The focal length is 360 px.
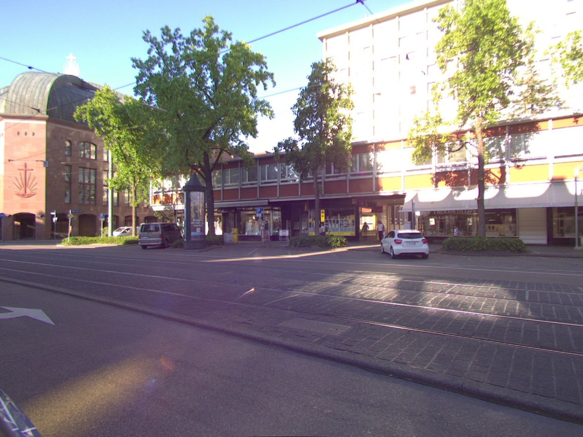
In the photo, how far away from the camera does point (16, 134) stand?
158ft

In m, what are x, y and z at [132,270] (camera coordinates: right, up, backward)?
(-5.34, -1.68, -12.15)

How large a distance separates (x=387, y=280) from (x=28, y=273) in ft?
36.7

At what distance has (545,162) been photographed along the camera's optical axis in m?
22.5

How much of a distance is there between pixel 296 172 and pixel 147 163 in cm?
1799

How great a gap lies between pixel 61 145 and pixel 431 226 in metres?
49.6

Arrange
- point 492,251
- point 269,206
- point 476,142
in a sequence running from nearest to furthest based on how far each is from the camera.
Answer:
point 492,251 → point 476,142 → point 269,206

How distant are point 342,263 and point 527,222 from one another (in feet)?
53.4

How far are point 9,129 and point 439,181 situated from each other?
175 ft

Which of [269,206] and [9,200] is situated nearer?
[269,206]

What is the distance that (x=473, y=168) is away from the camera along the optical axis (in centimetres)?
2478

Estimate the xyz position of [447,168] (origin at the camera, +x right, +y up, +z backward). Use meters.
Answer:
(10.98, 3.39, -25.71)

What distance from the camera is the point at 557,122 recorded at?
2216 centimetres

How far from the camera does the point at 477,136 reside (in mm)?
24632

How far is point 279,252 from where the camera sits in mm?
23777

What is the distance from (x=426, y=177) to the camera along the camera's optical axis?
26375 mm

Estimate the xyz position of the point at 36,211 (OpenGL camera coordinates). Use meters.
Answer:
(-34.08, 0.92, -48.34)

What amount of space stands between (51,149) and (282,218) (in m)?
35.5

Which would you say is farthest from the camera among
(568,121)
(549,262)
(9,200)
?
(9,200)

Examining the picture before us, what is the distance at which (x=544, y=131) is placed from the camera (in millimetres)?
22680

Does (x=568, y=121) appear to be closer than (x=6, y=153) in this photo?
Yes

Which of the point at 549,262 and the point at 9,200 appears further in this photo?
the point at 9,200

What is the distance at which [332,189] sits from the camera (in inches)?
1190
